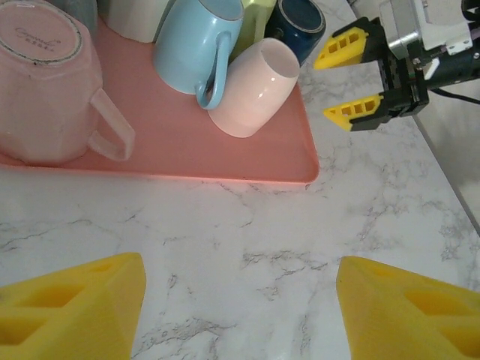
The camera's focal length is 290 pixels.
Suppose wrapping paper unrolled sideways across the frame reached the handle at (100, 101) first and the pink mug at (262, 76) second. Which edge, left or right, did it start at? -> left
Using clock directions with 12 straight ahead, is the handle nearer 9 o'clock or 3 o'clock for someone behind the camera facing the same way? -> 9 o'clock
